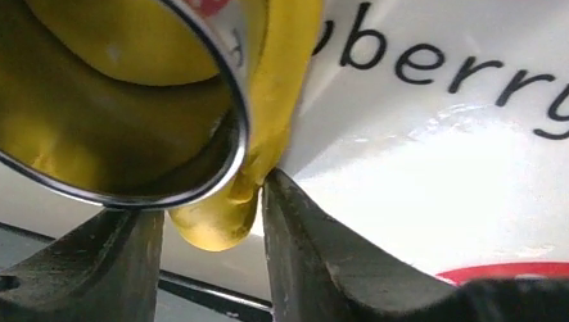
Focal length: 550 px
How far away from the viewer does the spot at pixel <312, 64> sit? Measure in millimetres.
119 mm.
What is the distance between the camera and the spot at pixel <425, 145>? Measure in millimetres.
132 mm.
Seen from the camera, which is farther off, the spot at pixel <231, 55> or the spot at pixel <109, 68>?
The spot at pixel <109, 68>.
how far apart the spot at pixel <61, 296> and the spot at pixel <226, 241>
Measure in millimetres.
83 mm.
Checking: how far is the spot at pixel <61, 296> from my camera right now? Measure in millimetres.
64 mm.
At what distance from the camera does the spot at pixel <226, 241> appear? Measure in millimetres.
147 mm.
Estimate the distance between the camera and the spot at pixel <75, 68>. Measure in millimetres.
116 mm.
